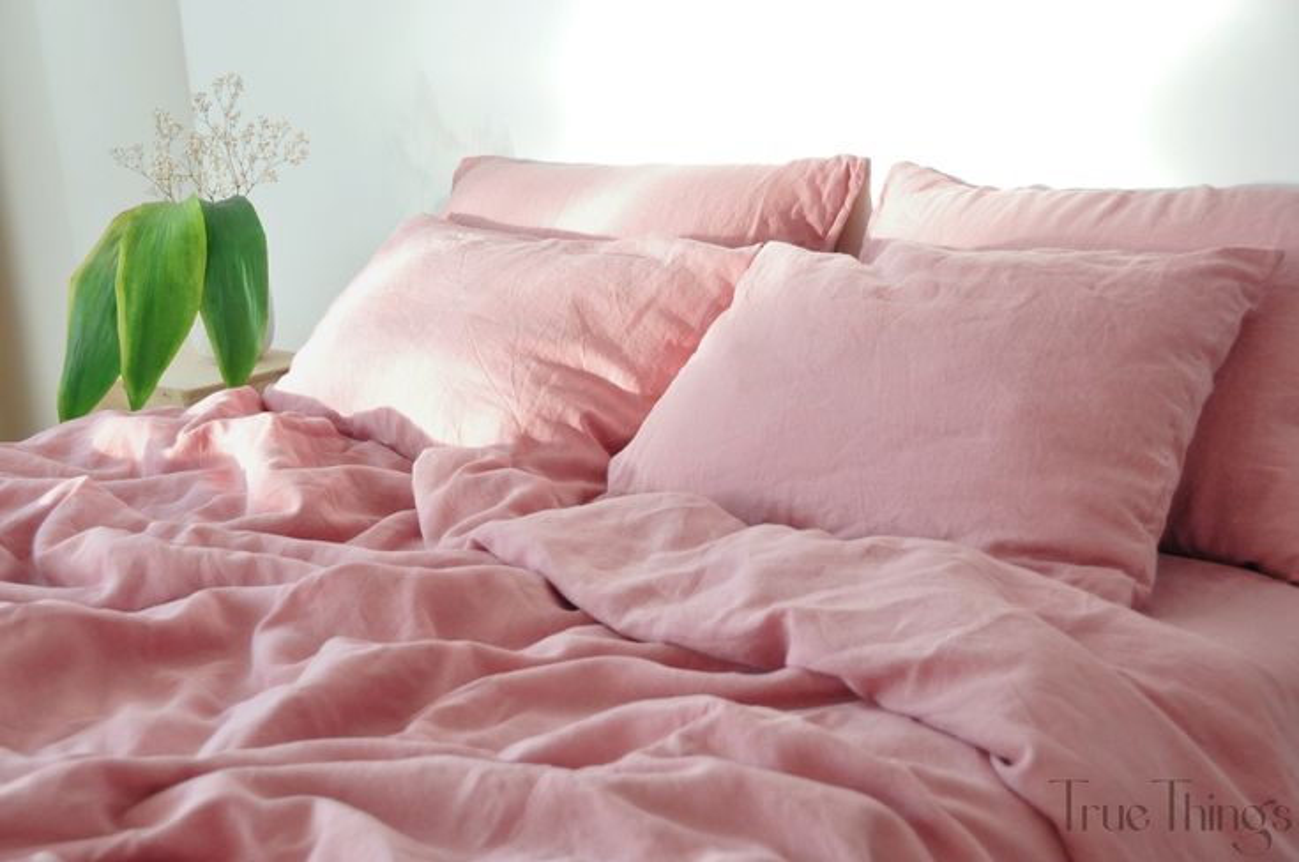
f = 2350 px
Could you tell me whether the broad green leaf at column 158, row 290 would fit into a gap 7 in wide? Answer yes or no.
Yes
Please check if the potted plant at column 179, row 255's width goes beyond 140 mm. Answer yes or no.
Yes
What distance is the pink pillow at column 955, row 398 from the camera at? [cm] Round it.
226 cm
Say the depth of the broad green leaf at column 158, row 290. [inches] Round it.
121 in
